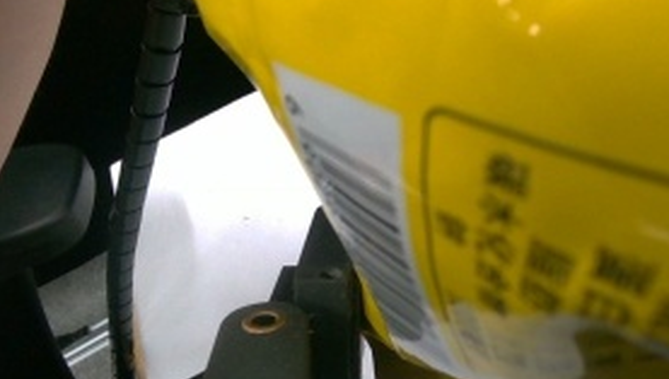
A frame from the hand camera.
| the point at (x=32, y=245) depth from viewpoint | 10 inches |
| the point at (x=39, y=153) depth from viewpoint | 12 inches |
| the point at (x=163, y=324) depth from viewpoint | 11 inches |
| the point at (x=225, y=339) depth from viewpoint | 3 inches |
| the point at (x=177, y=341) depth from viewpoint | 10 inches |
| the point at (x=95, y=346) depth from viewpoint | 49 inches |
| the point at (x=348, y=329) depth (from camera) | 3 inches |
